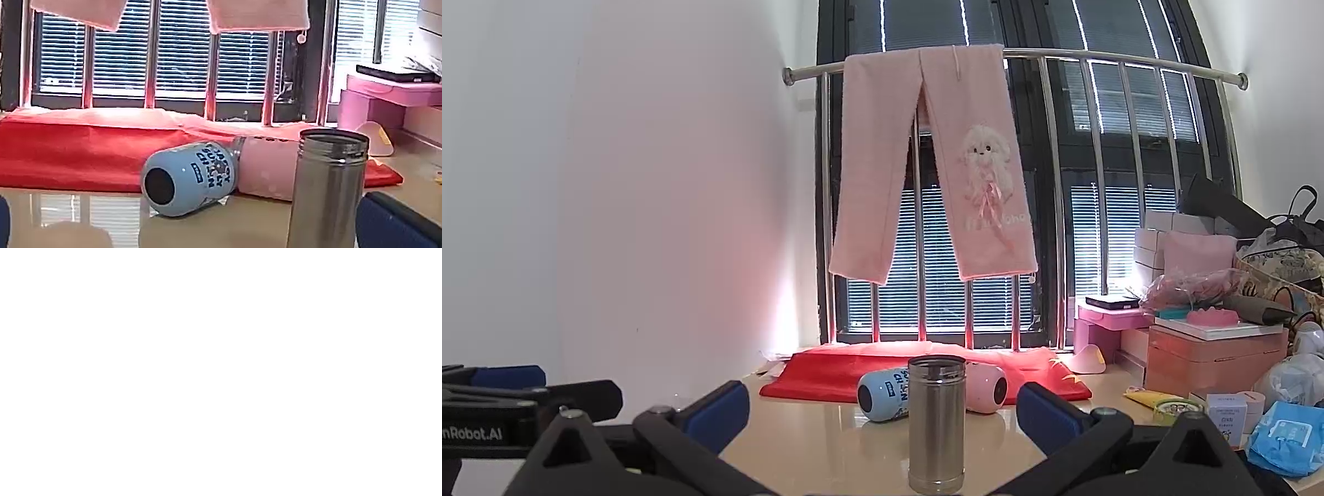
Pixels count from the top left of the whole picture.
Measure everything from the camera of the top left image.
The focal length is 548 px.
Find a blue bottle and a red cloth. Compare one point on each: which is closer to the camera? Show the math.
Blue bottle: pixel (191, 180), depth ~ 63.1 cm
Red cloth: pixel (70, 156), depth ~ 82.3 cm
Comparison: 63.1 < 82.3
Closer to the camera: blue bottle
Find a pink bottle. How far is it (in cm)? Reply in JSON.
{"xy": [267, 167], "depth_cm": 71.1}
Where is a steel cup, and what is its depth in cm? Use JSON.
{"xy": [322, 214], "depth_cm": 45.2}
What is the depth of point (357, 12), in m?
1.286
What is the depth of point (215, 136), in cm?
93.4
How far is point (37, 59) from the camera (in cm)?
120.1
